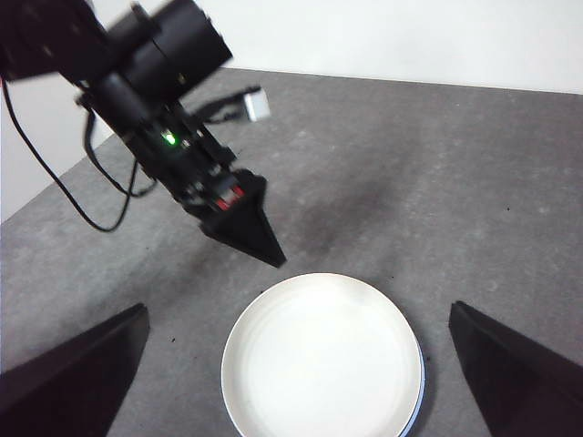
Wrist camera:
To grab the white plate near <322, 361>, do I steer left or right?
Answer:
Right.
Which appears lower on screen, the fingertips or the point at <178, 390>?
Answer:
The point at <178, 390>.
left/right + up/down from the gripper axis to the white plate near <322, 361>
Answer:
Right 2.6 centimeters / down 23.4 centimeters.
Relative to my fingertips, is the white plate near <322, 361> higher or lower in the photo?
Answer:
Lower.
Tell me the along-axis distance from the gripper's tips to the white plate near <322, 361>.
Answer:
Around 25.3 centimeters.
